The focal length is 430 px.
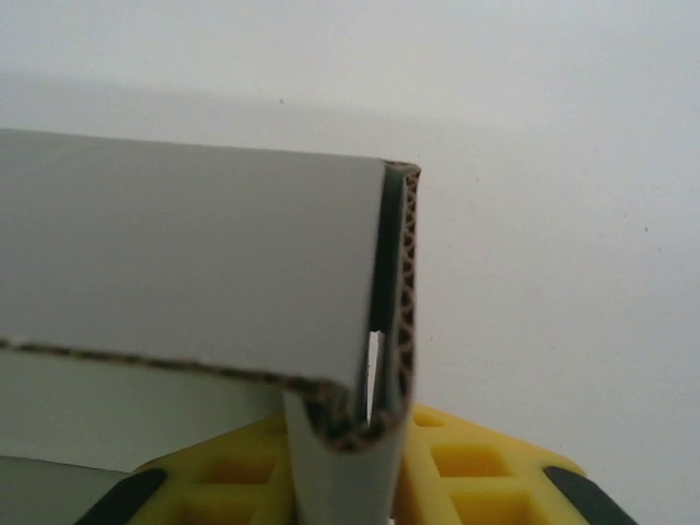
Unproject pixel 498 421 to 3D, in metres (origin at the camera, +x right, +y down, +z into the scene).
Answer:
(0.047, 0.051, 0.137)

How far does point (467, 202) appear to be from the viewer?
160 mm

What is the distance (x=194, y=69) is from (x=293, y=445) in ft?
0.529

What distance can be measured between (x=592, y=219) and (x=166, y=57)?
182 mm

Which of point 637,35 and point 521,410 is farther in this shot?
point 637,35

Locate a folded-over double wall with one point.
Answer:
(383, 328)

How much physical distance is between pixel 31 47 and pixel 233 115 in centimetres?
9.2

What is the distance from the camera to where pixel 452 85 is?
0.581 ft

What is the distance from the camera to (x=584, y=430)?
0.137m

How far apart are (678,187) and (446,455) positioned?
0.522 feet

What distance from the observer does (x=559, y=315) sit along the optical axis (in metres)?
0.148

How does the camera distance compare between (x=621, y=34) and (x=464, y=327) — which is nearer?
(x=464, y=327)

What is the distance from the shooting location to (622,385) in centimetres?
14.2

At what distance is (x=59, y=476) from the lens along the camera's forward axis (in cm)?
12.5

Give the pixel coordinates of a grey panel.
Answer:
[186,253]

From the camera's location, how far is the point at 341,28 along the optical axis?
0.604 ft

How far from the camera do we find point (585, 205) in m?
0.162

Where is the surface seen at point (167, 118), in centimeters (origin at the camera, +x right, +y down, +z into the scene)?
(-7.3, -5.6, 16.7)

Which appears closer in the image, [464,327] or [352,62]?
[464,327]
